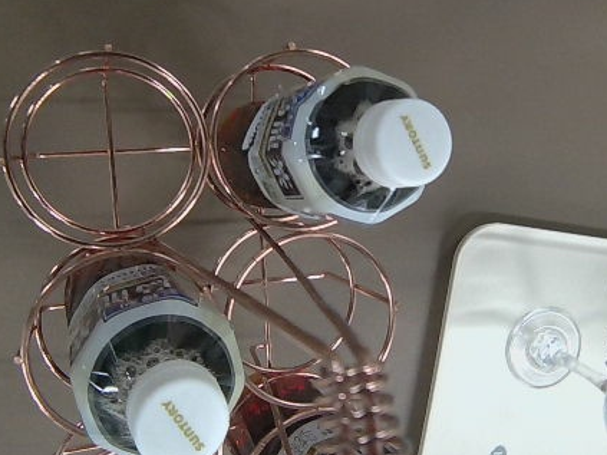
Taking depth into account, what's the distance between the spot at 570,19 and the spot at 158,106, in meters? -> Around 0.326 m.
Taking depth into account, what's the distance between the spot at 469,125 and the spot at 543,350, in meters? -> Around 0.200 m.
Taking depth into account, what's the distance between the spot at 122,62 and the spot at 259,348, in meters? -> Around 0.222 m.
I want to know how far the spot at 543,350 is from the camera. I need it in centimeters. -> The depth is 55.4 cm.
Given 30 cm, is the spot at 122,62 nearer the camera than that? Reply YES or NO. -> NO
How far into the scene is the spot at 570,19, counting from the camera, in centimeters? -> Roughly 51.3 cm.
